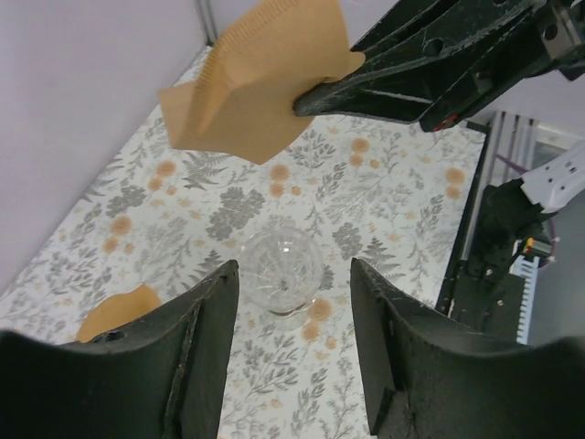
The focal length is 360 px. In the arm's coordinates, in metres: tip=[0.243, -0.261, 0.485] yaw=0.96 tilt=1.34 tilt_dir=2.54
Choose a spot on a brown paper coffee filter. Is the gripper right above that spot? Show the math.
Brown paper coffee filter: at (287, 48)
Going straight down, the gripper lands at: (310, 368)
Error right in the image: about 0.000 m
Error up in the image: about 0.089 m
Image right, in the arm's axes = (cos(yaw), sin(yaw)) = (cos(0.96), sin(0.96)) = (0.574, 0.819)
Image up, in the arm's axes = (-sin(yaw), cos(yaw)) = (-0.819, 0.574)
Move = error right * image right + error up * image up = 0.000 * (0.574, 0.819) + 0.089 * (-0.819, 0.574) = (-0.073, 0.051) m
Target = tip + move = (0.243, -0.261) + (-0.073, 0.051) = (0.170, -0.210) m
Distance to move = sqrt((-0.073)^2 + 0.051^2) = 0.089 m
Lined up (within 0.02 m)? 0.089 >= 0.02, so no
